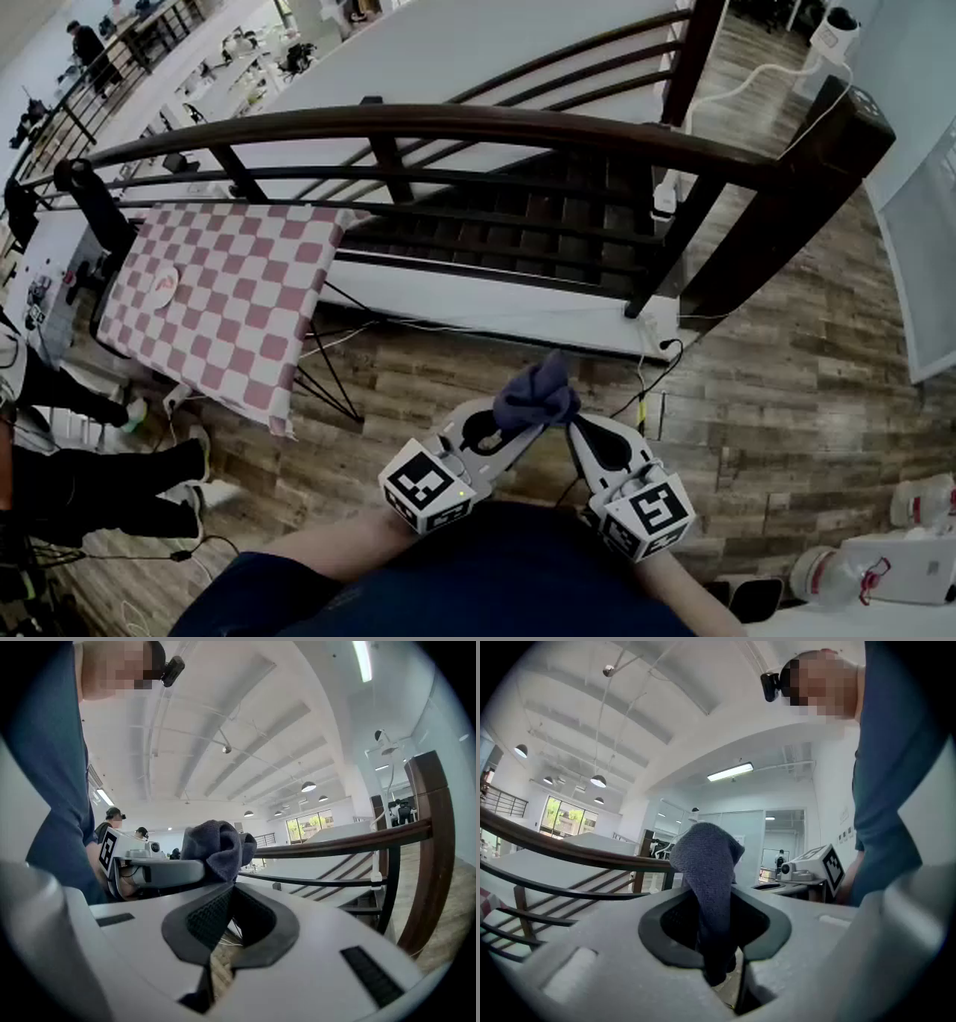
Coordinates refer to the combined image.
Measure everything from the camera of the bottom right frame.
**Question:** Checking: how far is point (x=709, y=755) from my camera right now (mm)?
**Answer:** Point (x=709, y=755) sits about 1211 millimeters away.

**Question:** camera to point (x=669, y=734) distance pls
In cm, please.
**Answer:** Looks like 235.1 centimeters.

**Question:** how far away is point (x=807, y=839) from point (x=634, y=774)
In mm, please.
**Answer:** It's about 6437 millimeters.

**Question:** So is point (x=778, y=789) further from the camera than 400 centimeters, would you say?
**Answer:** Nope

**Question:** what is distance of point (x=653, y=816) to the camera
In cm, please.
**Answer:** Roughly 294.5 centimeters from the viewpoint.

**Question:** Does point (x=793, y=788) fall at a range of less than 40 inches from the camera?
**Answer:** Nope

